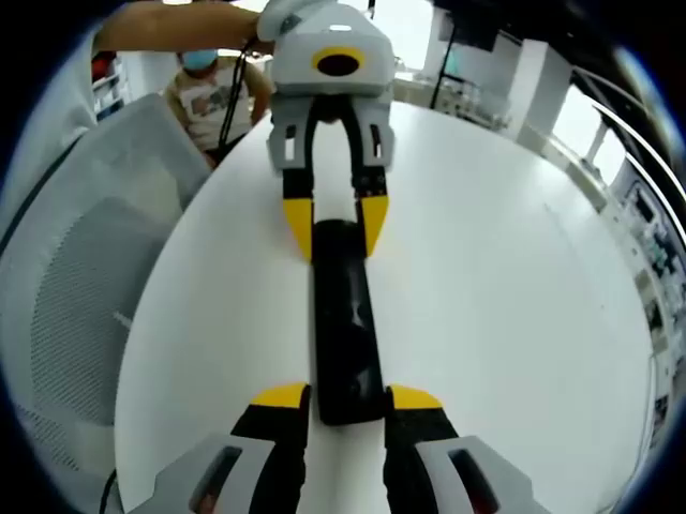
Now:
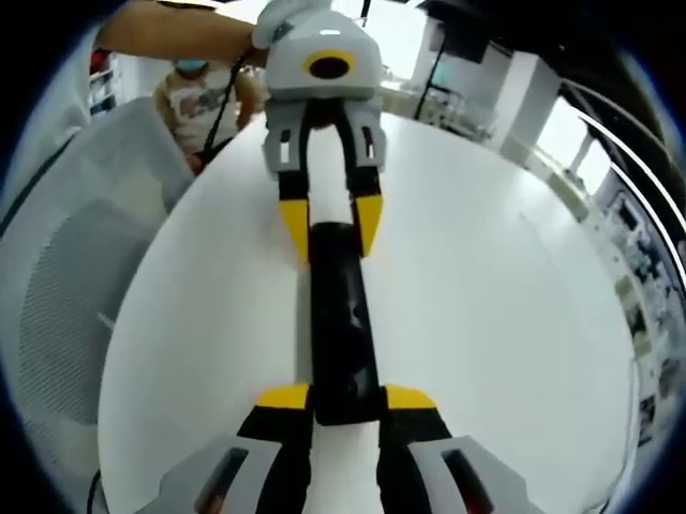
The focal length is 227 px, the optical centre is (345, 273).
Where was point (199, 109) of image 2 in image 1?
[212, 107]
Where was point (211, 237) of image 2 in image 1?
[224, 234]
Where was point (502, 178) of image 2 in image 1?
[519, 167]
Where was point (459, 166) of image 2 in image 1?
[476, 156]
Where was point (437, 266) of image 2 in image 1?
[454, 260]
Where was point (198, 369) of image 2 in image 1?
[211, 367]
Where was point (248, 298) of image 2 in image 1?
[260, 295]
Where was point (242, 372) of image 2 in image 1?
[254, 369]
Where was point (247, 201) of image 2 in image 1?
[259, 198]
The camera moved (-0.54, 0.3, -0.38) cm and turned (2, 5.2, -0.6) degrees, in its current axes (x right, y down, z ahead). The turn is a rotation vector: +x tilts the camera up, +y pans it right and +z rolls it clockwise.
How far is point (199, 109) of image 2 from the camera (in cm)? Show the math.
In image 1: (212, 107)
Lens distortion: too large to triangulate
Estimated depth ≈ 60.3 cm
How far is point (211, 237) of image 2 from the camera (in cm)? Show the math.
In image 1: (224, 234)
Lens distortion: too large to triangulate
Estimated depth ≈ 19.2 cm
